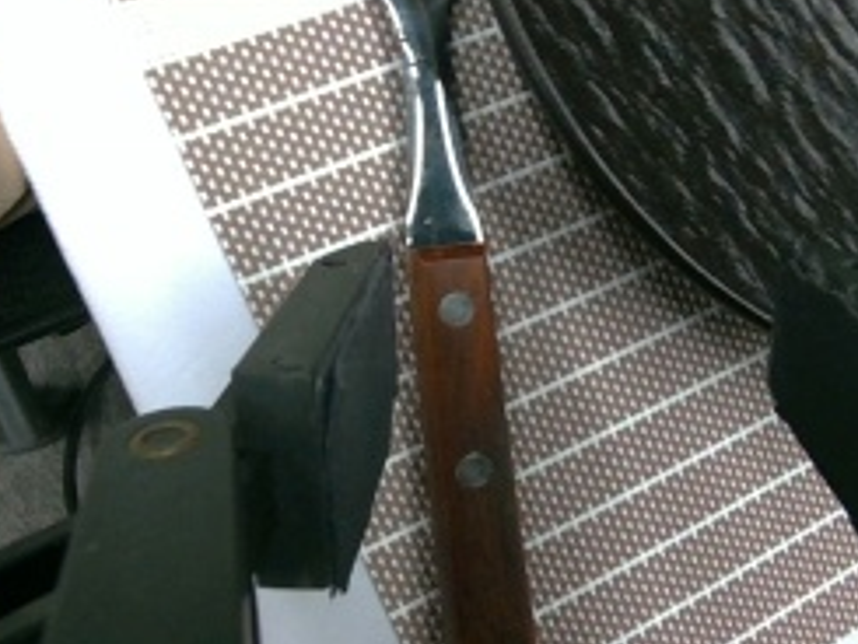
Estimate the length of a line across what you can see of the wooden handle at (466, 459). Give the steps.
Physical size ≈ 1.3 cm
Endpoints: (429, 464), (509, 454)
Size in the image = √((509 − 429)² + (464 − 454)²) = 81 px
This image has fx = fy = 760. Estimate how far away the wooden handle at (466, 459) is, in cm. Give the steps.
Depth = focal length × physical size / size in the image = 760 × 1.3 / 81 = 12.2 cm
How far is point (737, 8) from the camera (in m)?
0.134
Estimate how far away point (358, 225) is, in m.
0.131
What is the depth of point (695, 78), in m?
0.128
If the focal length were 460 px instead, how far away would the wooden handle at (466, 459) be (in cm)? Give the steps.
Depth = focal length × physical size / size in the image = 460 × 1.3 / 81 = 7.4 cm
